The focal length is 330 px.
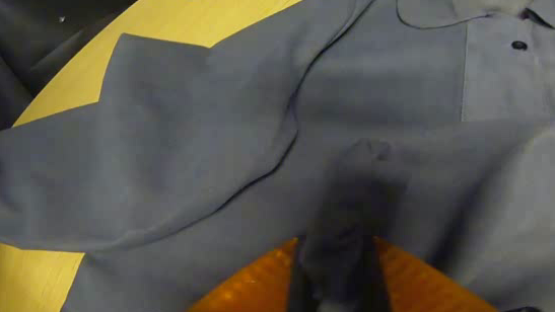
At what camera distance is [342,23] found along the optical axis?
267mm

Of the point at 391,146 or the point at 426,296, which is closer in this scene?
the point at 426,296

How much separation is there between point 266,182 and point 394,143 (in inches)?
3.30

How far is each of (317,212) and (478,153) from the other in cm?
10.0

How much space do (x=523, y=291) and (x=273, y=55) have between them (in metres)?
0.253

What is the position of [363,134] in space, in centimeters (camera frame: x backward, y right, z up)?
(-20.5, 5.6, 1.5)

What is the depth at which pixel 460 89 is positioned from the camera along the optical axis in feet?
0.669

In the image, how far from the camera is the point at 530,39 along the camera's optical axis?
20.9 cm

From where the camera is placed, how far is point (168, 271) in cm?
18.3

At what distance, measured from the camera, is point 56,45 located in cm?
55.1

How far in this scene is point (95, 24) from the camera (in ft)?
1.789

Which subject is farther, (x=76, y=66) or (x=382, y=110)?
(x=76, y=66)

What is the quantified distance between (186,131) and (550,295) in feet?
0.849

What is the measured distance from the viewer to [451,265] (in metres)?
0.133

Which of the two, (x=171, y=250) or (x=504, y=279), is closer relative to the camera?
(x=504, y=279)

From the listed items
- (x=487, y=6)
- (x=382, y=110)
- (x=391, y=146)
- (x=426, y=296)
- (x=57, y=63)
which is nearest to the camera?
(x=426, y=296)

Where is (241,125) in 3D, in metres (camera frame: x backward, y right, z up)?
(-0.226, -0.025, 0.024)

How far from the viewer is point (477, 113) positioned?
187 millimetres

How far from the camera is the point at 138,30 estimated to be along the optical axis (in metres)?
0.390

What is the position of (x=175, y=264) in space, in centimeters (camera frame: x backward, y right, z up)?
(-18.6, -6.4, -7.8)

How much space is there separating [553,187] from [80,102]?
1.452 ft

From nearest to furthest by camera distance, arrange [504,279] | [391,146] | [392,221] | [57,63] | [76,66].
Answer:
[504,279], [392,221], [391,146], [76,66], [57,63]

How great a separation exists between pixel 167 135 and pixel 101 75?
0.663 ft
